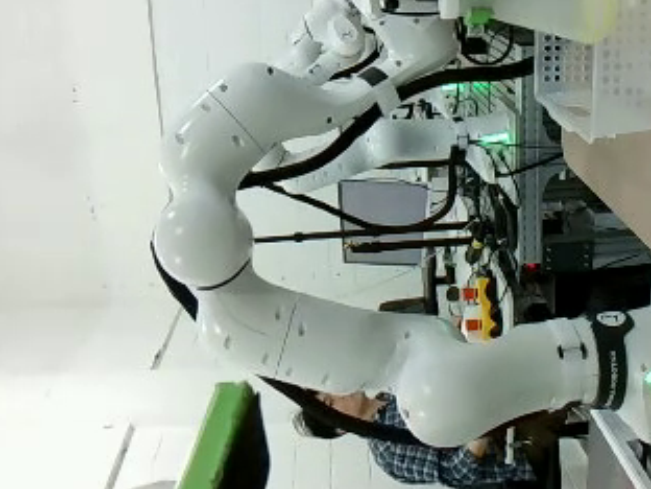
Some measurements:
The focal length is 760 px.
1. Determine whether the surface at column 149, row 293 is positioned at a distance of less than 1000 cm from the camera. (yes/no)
Yes
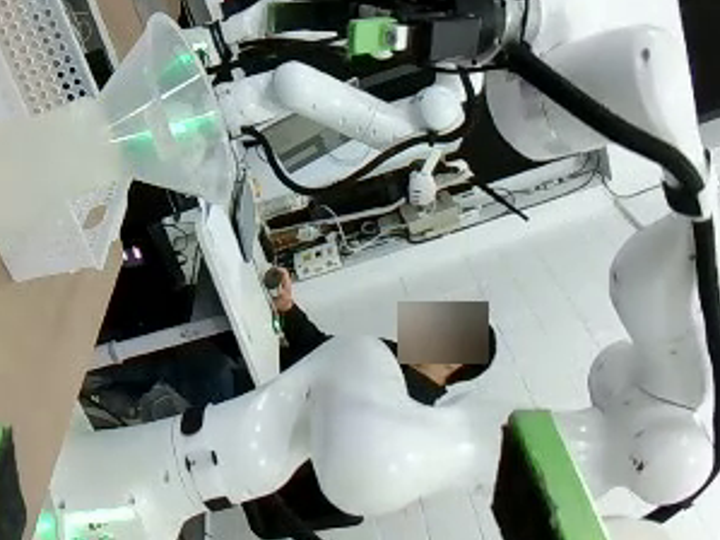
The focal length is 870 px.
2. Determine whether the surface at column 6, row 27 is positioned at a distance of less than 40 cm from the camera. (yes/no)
No
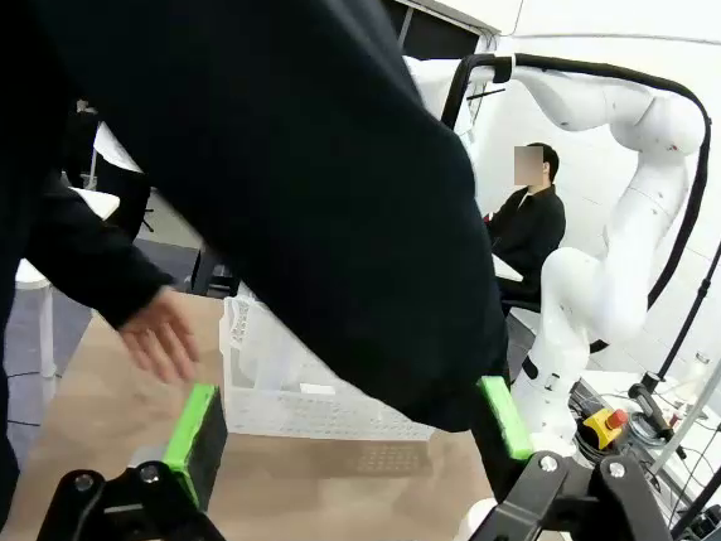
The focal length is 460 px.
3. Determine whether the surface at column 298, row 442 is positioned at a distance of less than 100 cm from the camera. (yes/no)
Yes
